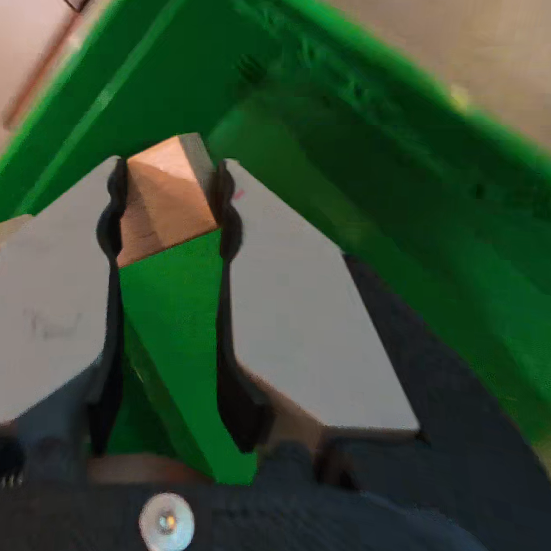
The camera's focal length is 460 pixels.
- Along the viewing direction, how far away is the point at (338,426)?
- 71mm
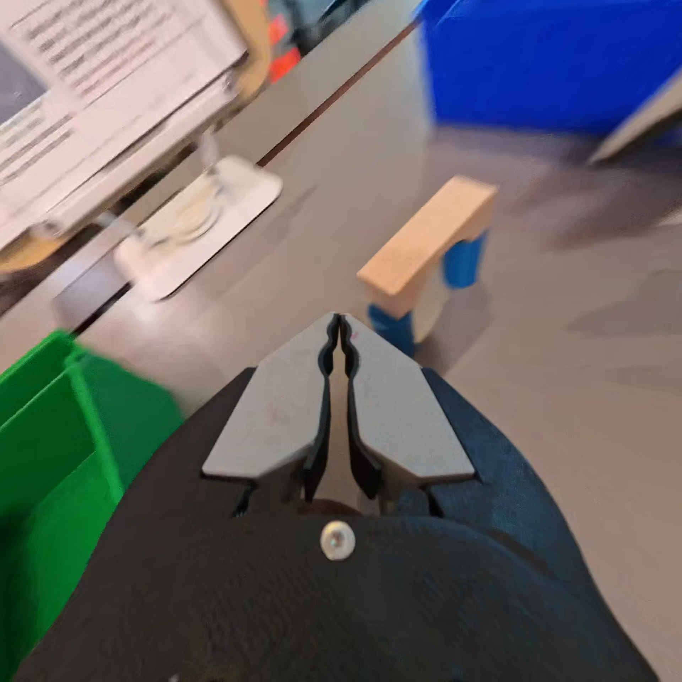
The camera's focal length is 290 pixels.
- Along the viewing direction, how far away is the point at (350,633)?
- 40mm
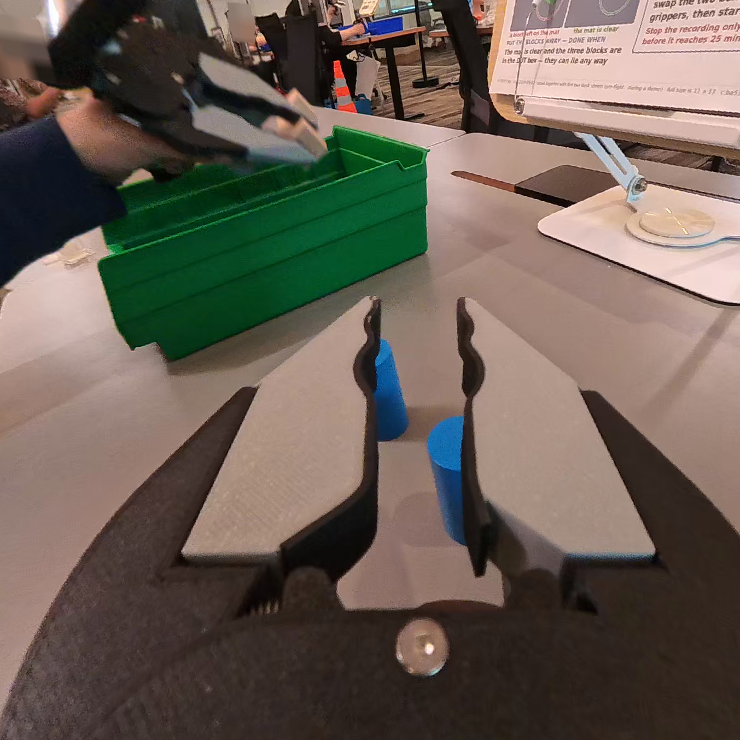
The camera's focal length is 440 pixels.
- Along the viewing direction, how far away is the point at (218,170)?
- 502mm
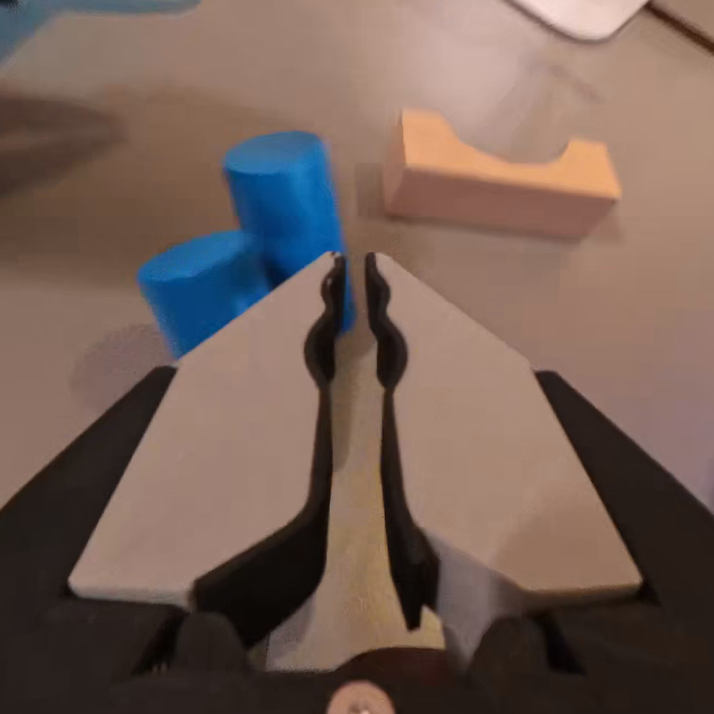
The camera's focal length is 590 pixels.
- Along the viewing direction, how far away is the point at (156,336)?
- 192mm
